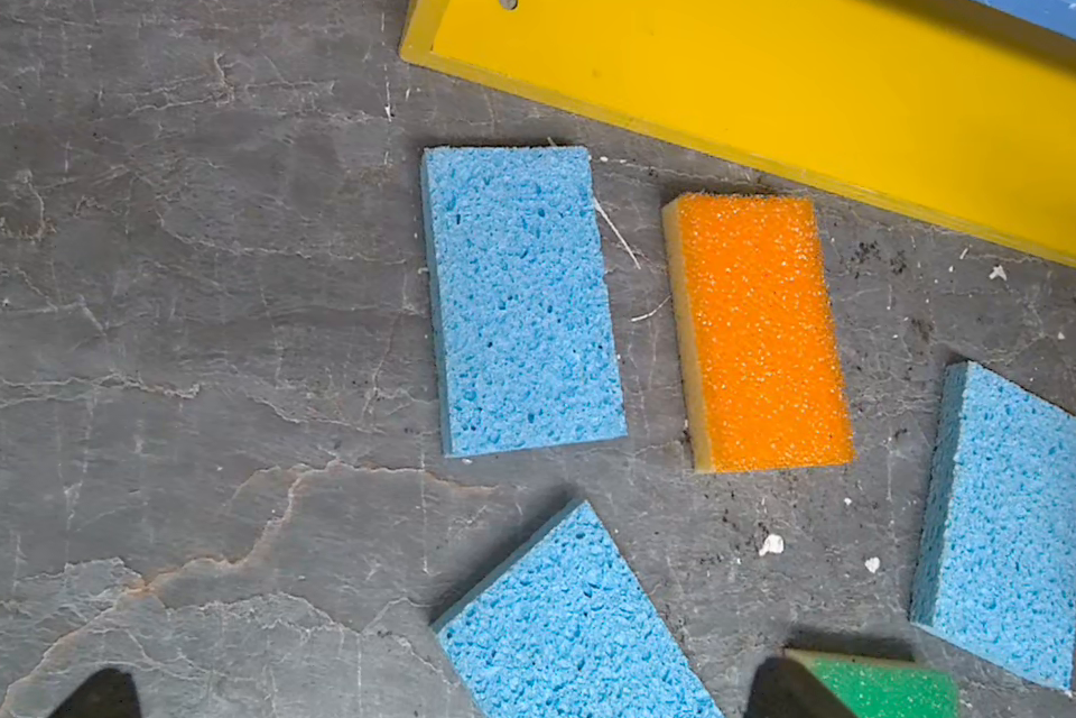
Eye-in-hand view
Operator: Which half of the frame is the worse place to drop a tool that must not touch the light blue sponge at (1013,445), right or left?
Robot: Right
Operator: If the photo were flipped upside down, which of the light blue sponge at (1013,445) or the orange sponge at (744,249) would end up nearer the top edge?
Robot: The light blue sponge
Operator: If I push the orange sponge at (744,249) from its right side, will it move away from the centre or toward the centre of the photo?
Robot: Toward the centre
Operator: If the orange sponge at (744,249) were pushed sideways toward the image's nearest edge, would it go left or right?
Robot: Right
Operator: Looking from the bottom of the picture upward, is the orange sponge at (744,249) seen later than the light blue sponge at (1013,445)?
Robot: Yes
